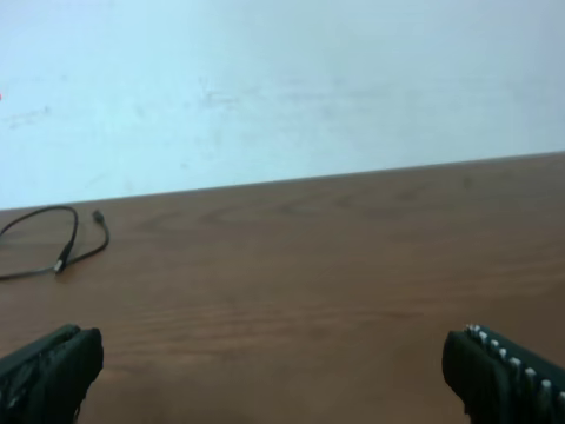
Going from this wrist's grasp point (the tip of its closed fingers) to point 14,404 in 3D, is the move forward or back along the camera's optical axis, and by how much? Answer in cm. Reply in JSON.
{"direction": "back", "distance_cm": 3.3}

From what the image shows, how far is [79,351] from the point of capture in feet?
0.269

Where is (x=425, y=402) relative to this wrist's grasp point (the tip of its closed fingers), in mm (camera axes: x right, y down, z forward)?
(114, 115, 204)

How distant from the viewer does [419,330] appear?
36.5 cm

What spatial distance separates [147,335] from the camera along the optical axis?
0.353 m

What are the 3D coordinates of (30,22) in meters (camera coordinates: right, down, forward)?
(-0.316, -0.237, 0.469)

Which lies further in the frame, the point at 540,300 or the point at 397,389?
the point at 540,300

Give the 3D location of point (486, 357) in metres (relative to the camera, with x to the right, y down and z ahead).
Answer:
(0.042, 0.030, 0.078)

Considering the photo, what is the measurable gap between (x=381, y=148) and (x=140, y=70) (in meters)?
0.416

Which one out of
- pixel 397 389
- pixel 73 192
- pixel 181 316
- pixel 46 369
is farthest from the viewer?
pixel 73 192

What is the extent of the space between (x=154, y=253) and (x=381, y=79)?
0.449 m

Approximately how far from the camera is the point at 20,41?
0.475 metres

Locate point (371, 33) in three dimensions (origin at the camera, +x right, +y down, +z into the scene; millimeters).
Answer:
(138, -277, 593)

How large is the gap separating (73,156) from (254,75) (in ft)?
0.953

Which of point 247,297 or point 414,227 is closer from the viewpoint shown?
point 247,297

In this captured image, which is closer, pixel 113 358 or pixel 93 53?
pixel 113 358

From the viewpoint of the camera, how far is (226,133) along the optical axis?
1.959 ft

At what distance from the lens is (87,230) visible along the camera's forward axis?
51.4 cm

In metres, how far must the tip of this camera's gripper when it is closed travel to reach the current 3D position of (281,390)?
0.237

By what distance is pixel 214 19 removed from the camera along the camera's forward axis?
524 millimetres

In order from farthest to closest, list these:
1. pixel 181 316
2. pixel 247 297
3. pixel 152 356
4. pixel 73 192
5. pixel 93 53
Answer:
pixel 73 192
pixel 93 53
pixel 247 297
pixel 181 316
pixel 152 356

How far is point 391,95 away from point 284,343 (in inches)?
18.56

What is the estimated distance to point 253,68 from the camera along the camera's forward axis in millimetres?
567

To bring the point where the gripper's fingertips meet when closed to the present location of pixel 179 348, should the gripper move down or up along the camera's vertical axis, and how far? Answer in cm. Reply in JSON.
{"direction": "down", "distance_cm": 8.8}

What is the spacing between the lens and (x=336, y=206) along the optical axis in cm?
58.4

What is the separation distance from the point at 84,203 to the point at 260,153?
285mm

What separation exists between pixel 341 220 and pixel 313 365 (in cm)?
25.7
